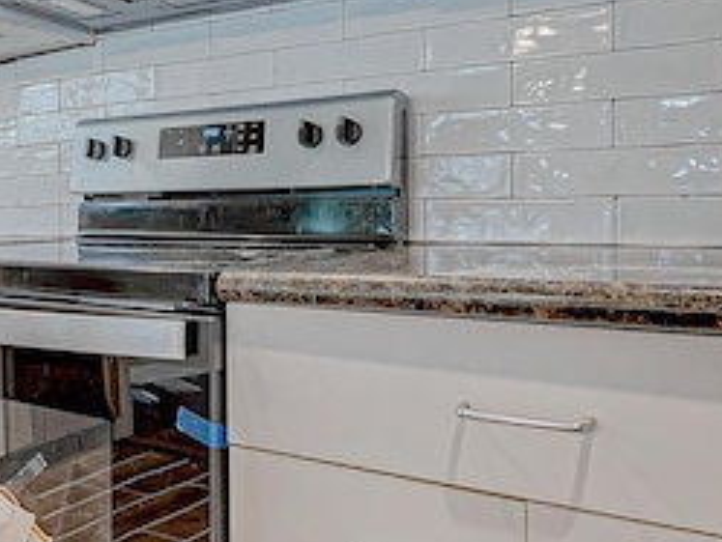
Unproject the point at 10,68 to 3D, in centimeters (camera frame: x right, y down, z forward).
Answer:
(-86, -50, 190)

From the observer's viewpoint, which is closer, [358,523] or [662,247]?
[358,523]

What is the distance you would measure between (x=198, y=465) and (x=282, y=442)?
11 centimetres

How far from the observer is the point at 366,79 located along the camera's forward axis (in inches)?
59.4

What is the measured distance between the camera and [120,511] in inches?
41.2

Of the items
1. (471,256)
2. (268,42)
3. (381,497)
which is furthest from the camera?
(268,42)

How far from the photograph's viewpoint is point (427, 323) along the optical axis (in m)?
0.87

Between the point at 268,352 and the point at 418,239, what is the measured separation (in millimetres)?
579

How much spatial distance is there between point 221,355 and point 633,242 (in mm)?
682

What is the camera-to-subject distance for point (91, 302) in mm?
1022

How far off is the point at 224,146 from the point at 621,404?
97 centimetres

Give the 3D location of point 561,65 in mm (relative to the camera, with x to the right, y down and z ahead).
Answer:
(309, -334, 1367)

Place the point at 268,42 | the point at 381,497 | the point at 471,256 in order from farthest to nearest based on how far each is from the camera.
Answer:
1. the point at 268,42
2. the point at 471,256
3. the point at 381,497

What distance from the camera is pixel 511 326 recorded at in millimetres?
836

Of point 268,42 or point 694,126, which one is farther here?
point 268,42

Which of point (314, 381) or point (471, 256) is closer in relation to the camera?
point (314, 381)

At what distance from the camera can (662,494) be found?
2.62 ft

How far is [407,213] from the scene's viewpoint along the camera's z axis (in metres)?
1.48

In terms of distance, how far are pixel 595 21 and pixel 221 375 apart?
82 centimetres

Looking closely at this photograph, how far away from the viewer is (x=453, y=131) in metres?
1.44

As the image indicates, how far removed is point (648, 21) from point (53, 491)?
3.60 feet

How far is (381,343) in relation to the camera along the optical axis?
0.90 m

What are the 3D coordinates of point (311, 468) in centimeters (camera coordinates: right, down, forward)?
(-6, 21, 95)
